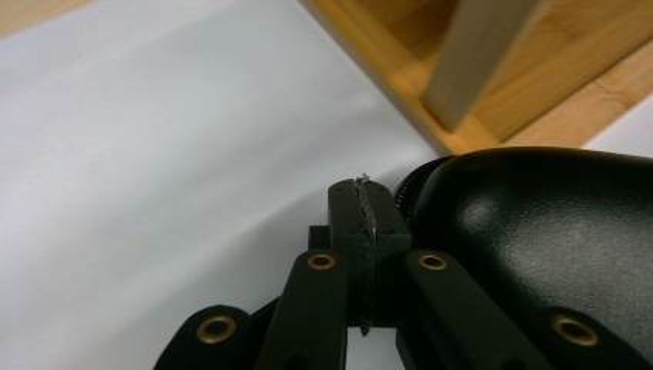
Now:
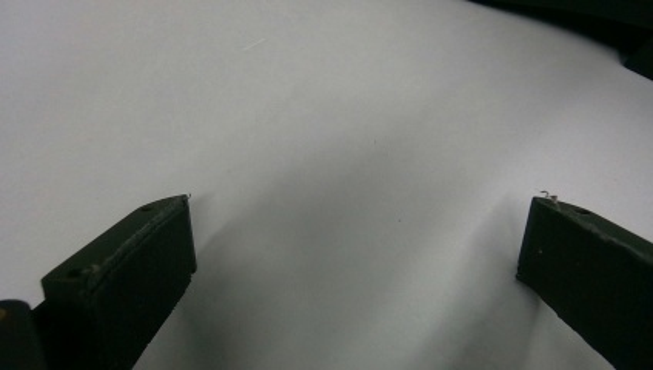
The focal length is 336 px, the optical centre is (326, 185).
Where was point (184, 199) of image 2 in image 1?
on the gripper
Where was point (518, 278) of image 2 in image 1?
moved
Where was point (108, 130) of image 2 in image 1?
out of view
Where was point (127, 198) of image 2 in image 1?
out of view
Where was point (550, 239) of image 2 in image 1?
on the gripper
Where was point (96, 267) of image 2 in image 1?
on the gripper
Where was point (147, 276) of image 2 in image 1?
on the gripper
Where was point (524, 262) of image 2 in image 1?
on the gripper
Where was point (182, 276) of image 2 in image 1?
on the gripper
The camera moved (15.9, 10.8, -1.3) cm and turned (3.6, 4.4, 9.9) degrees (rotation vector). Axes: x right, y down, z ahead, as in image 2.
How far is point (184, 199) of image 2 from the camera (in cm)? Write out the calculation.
Same point in image 1: it moves with the camera, so can't triangulate
Depth ≈ 8.3 cm
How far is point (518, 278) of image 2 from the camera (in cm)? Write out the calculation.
Same point in image 1: it moved, so can't triangulate
Depth ≈ 10.1 cm
